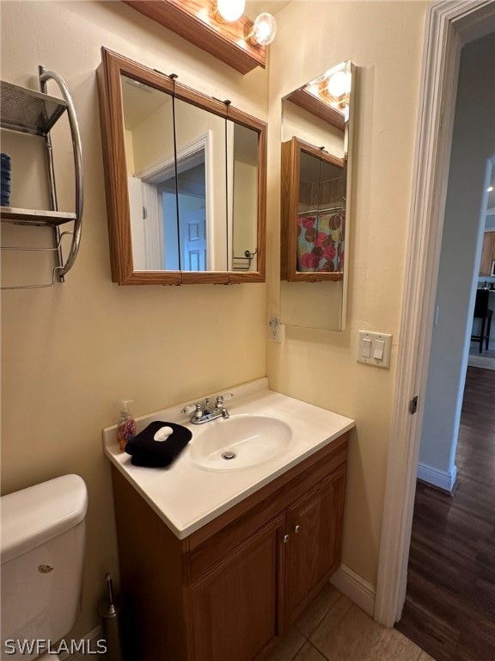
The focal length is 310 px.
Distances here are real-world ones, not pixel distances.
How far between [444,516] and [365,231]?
176 cm

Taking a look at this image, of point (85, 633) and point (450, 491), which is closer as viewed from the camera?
point (85, 633)

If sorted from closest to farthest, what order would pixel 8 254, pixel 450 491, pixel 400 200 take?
pixel 8 254 < pixel 400 200 < pixel 450 491

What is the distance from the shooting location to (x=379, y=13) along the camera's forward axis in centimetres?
105

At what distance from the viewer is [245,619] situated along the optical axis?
0.97 m

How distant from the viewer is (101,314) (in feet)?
3.42

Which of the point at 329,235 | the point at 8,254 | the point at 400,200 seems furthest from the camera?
the point at 329,235

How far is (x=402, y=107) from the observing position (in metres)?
1.03

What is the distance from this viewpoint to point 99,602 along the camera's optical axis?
3.79 ft

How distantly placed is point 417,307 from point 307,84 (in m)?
0.99

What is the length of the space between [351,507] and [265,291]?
1.05m

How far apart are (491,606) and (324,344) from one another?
1.33 m

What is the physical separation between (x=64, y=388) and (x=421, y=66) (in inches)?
59.7

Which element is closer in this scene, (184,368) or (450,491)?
(184,368)

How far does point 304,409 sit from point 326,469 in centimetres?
27

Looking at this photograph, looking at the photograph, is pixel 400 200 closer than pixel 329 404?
Yes

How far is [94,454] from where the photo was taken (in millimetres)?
1080

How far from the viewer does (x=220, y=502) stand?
826 millimetres

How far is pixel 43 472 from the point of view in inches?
38.7

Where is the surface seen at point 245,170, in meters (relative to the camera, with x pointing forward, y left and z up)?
(1.30, 0.01, 0.67)

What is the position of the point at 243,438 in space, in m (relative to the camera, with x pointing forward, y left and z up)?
(1.32, 0.02, -0.46)

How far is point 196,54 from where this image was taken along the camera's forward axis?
1.16 metres

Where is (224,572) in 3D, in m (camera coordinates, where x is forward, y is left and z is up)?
(0.88, 0.07, -0.69)
